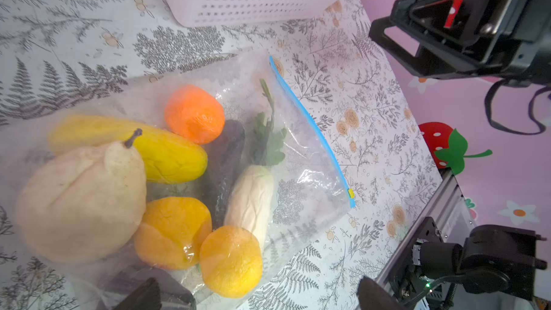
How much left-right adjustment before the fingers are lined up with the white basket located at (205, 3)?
left by 5.8cm
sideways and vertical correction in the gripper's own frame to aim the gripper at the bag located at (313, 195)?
right by 8.4cm, then down by 8.4cm
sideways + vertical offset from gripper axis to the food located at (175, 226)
left by 6.7cm, then down by 2.2cm
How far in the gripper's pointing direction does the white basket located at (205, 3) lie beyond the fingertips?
22.2cm
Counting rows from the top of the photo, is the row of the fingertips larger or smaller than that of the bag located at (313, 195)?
larger
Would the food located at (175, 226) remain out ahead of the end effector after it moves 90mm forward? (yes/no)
no
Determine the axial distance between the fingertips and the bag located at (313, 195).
20.4cm
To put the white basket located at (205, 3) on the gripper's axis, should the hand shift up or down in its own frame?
up
